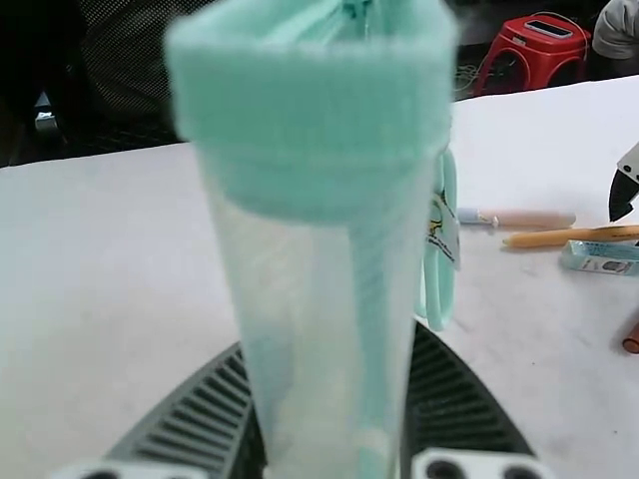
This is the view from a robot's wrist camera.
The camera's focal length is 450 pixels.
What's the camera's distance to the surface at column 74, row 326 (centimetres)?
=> 28.7
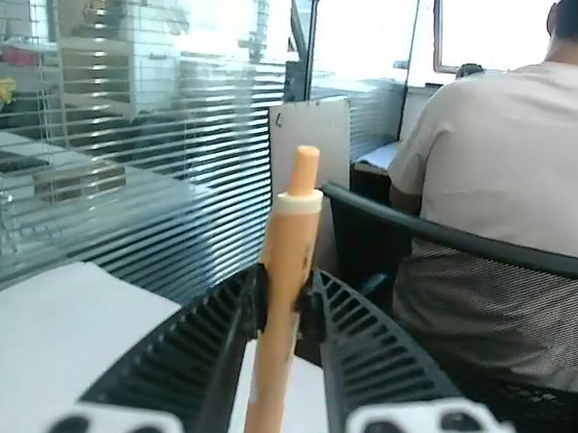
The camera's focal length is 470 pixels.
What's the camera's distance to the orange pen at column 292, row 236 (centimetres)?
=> 13.3
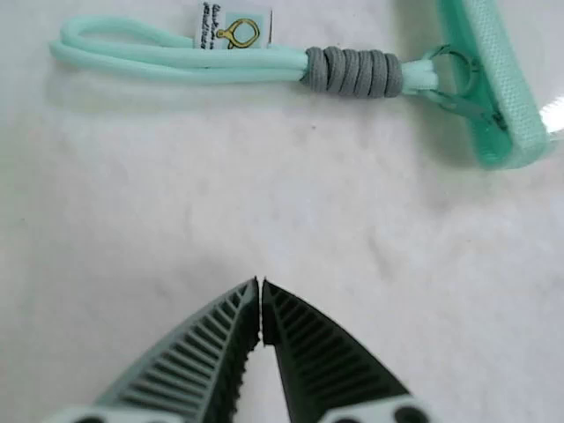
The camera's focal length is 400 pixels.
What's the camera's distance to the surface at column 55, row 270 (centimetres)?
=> 17.9
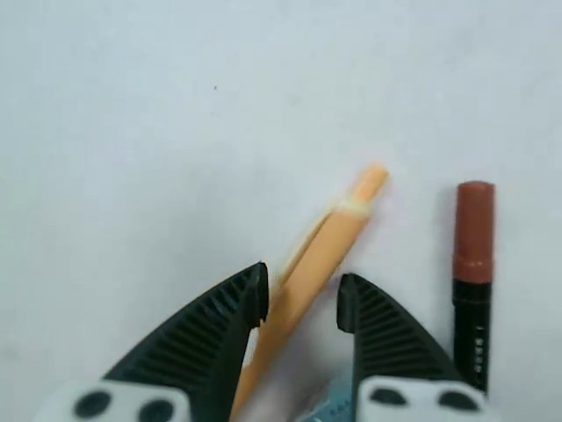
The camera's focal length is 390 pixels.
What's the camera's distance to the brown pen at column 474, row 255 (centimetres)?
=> 12.6
